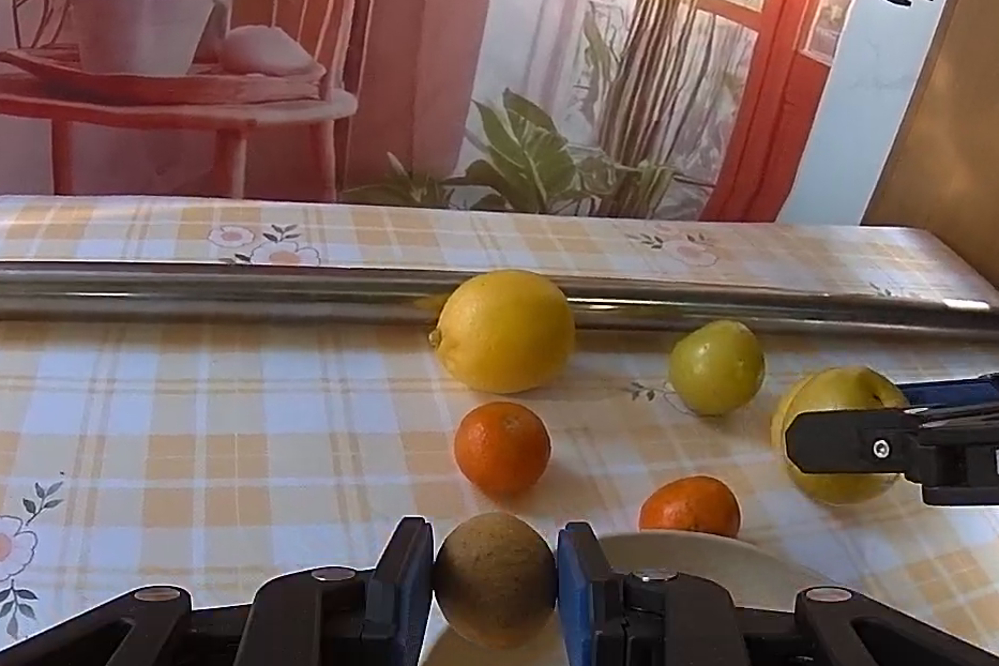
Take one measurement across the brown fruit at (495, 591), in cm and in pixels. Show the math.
Actual size ≈ 2.5 cm
Endpoints: (495, 512), (495, 649)
Size in pixels = 649 - 512 = 137 px
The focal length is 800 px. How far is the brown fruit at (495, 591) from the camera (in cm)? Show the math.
Distance from the camera = focal length × actual size / size in pixels = 800 × 2.5 / 137 = 14.6 cm
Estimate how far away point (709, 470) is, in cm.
35.5
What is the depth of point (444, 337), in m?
0.35
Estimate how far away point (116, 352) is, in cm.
34.0
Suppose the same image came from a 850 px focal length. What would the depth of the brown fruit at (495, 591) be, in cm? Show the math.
Distance from the camera = focal length × actual size / size in pixels = 850 × 2.5 / 137 = 15.5 cm
